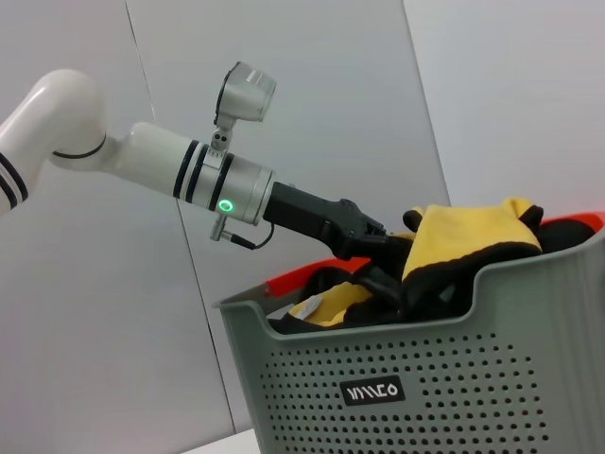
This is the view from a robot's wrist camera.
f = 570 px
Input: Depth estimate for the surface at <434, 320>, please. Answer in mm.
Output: 450 millimeters
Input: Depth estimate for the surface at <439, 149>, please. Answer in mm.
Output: 853 millimeters
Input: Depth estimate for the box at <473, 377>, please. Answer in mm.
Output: 443 millimeters
